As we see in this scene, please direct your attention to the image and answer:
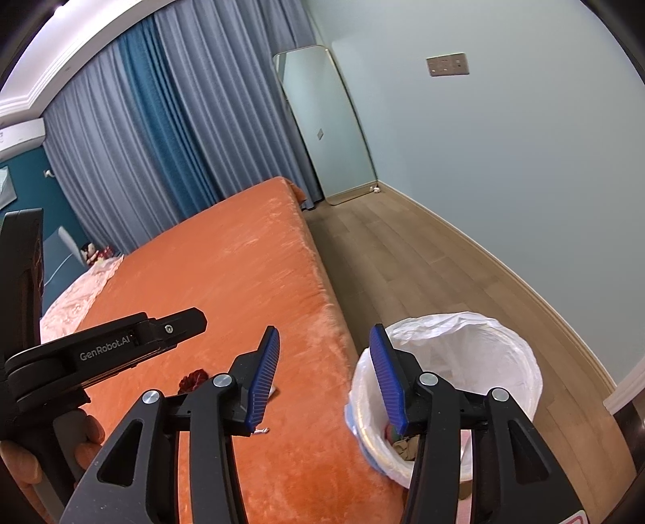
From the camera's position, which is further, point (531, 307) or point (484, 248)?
point (484, 248)

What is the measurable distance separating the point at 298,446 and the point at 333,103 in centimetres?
219.4

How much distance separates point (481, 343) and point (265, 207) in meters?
0.994

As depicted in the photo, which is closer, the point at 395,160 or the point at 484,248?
the point at 484,248

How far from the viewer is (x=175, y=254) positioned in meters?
1.049

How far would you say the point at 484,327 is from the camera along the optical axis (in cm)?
30.9

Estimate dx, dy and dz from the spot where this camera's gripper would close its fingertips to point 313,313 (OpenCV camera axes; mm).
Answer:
(-22, 49, 366)

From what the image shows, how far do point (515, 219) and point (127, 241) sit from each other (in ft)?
9.423

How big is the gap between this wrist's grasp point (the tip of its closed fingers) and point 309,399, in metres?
0.265

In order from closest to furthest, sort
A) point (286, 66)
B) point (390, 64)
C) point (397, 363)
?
point (397, 363) < point (390, 64) < point (286, 66)

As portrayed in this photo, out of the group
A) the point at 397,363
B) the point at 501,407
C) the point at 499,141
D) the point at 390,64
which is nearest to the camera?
the point at 501,407

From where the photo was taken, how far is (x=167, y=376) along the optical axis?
0.458 metres

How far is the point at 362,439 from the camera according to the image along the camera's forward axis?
245mm

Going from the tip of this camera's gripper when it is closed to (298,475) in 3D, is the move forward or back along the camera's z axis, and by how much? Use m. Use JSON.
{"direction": "forward", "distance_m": 0.116}

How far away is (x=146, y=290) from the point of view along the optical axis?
0.867m

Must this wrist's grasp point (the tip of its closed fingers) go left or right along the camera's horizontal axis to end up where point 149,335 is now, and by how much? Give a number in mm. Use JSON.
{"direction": "left", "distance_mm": 81}

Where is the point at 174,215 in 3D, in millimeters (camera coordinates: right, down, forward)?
(-1308, -489, 1870)

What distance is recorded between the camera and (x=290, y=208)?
3.299 feet

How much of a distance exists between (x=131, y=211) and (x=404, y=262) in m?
2.282

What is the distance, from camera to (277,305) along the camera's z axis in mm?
539

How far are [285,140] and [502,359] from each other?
6.502 feet

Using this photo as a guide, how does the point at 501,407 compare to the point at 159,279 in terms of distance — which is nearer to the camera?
the point at 501,407

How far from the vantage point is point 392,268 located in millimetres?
1253

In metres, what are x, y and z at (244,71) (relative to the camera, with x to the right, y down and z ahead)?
(-0.614, -1.548, 1.409)

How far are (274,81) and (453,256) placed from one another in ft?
5.931

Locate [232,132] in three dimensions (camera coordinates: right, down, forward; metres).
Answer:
(-0.724, -1.095, 1.665)

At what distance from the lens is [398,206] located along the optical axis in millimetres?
1732
